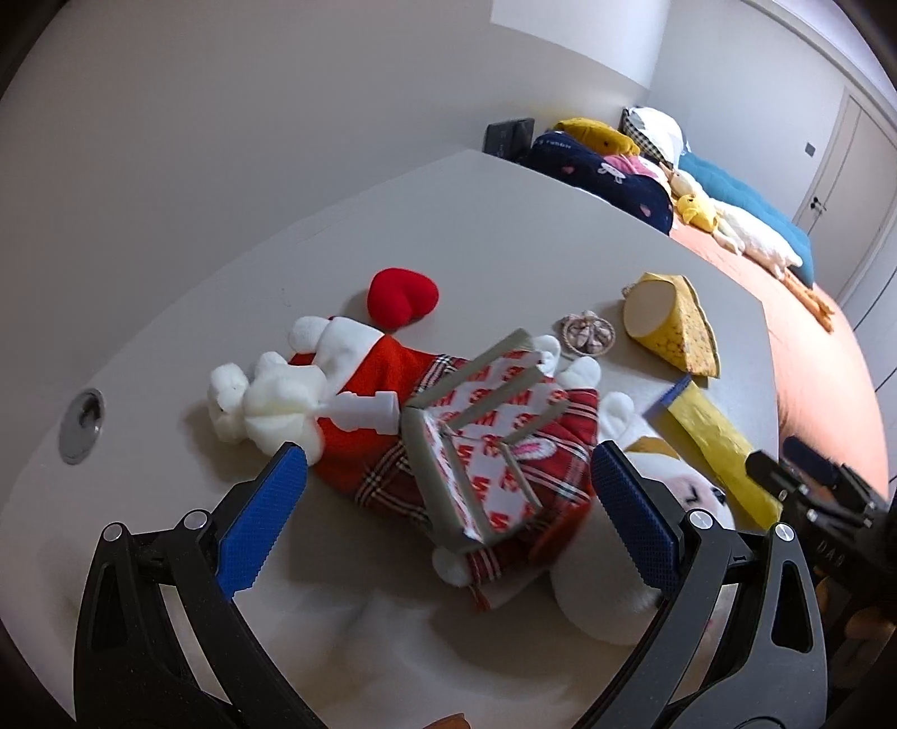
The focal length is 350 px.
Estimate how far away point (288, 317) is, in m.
0.224
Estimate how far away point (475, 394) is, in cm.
12.5
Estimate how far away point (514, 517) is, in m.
0.104
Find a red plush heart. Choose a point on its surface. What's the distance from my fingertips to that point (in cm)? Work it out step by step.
Where the fingertips would meet: pixel (450, 447), depth ~ 13.1 cm
Red plush heart: pixel (400, 294), depth ~ 21.5 cm
Ahead = object depth - fingertip depth = 21.5 - 13.1 = 8.4 cm
Right of the fingertips ~ -3.2 cm
Down from the fingertips ~ -7.4 cm
Straight-line distance = sqrt(ahead**2 + right**2 + down**2) = sqrt(8.4**2 + (-3.2)**2 + (-7.4)**2) = 11.6 cm
